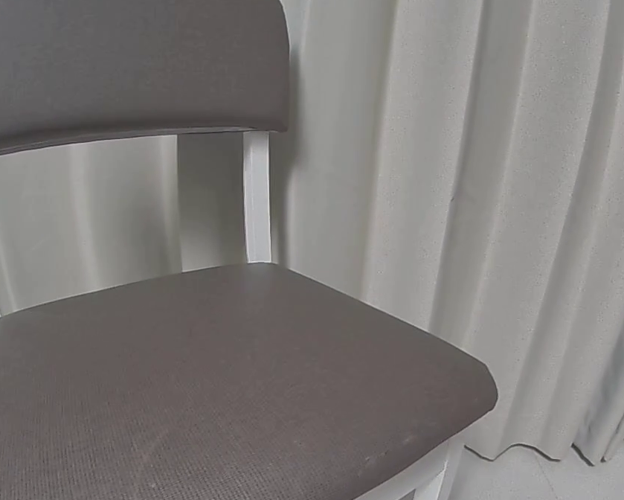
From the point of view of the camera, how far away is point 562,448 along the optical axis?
647 millimetres

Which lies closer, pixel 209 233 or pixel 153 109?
pixel 153 109

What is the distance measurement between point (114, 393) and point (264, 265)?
0.302 meters

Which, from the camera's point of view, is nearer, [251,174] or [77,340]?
[77,340]

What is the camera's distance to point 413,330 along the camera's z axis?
1.047 feet

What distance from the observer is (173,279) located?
1.444 feet

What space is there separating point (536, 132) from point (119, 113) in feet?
1.938

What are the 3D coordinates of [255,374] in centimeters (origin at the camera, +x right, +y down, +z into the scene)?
(-3.8, 7.8, 24.3)

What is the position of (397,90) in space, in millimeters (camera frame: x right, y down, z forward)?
(129, -269, 640)

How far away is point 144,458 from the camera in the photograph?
165 mm

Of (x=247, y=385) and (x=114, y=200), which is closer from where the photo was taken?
(x=247, y=385)

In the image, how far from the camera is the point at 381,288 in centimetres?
71.1

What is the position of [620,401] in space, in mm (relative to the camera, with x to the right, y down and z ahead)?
(634, 275, 585)

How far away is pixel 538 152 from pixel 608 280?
0.272m

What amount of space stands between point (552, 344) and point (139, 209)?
819 mm

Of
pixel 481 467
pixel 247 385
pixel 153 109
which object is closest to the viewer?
pixel 247 385

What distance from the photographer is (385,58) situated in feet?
2.066

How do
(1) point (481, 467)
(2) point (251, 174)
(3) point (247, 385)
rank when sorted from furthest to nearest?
(1) point (481, 467)
(2) point (251, 174)
(3) point (247, 385)

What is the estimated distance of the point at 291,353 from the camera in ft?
0.892

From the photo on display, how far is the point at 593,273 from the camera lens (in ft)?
1.997

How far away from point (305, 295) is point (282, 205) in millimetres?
231

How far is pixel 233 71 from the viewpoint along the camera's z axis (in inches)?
18.42

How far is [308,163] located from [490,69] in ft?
1.016
